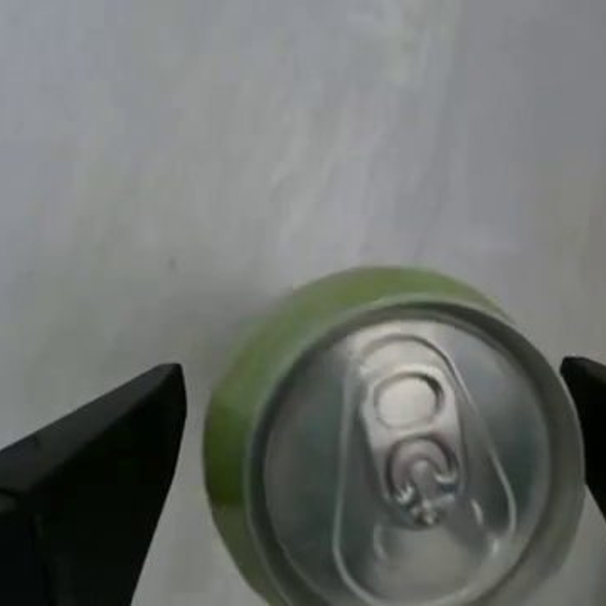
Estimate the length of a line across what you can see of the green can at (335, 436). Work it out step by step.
Real size ≈ 6.3 cm
Edge pixels: (204, 436), (579, 436)
Apparent size = 579 - 204 = 375 px
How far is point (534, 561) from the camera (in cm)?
9.0
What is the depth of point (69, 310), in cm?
19.1
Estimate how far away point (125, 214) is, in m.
0.195
